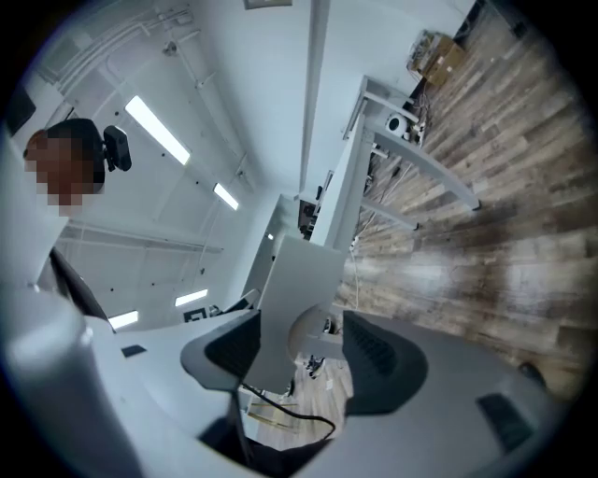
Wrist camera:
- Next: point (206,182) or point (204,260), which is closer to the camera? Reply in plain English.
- Going with point (206,182).
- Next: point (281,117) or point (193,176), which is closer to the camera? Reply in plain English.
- Going with point (281,117).
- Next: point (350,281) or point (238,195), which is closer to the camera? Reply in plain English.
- Going with point (350,281).
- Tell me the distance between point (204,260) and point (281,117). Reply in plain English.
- 4.25 m or so.
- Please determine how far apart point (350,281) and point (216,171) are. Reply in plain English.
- 3.66 m or so.
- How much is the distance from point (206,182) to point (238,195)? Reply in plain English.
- About 1.41 m apart.
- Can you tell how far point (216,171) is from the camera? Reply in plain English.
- Point (216,171) sits about 2.89 m away.
